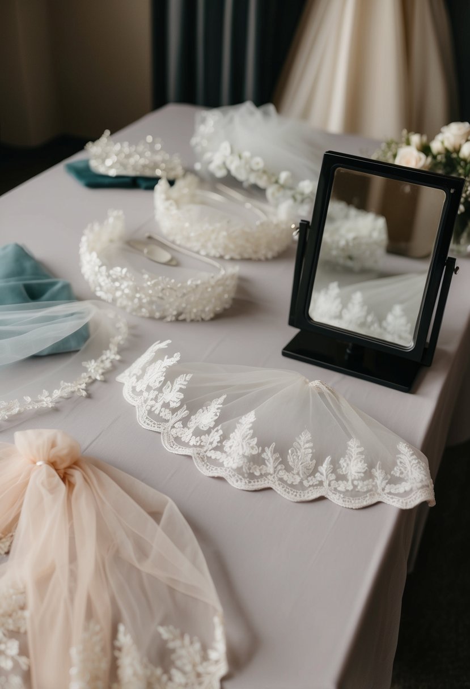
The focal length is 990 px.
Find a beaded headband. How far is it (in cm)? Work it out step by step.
Pixel: (152, 286)
Endpoints: (79, 251), (227, 308)
Size in the image = sqrt((227 - 79)^2 + (308 - 251)^2) = 159 px
True size ≈ 17.4 cm
Depth = focal length * true size / size in the image = 990 * 17.4 / 159 = 108.3 cm
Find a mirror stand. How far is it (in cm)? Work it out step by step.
Pixel: (356, 352)
Endpoints: (290, 323), (432, 356)
Size in the image = sqrt((432 - 290)^2 + (356 - 323)^2) = 146 px
True size ≈ 15.4 cm
Depth = focal length * true size / size in the image = 990 * 15.4 / 146 = 104.4 cm
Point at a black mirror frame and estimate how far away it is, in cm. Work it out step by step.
Pixel: (365, 343)
Endpoints: (357, 374), (390, 163)
Size in the image = sqrt((390 - 357)^2 + (374 - 163)^2) = 214 px
True size ≈ 22.0 cm
Depth = focal length * true size / size in the image = 990 * 22.0 / 214 = 101.8 cm
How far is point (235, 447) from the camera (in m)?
0.895
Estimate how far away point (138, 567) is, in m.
0.794
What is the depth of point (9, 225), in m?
1.254
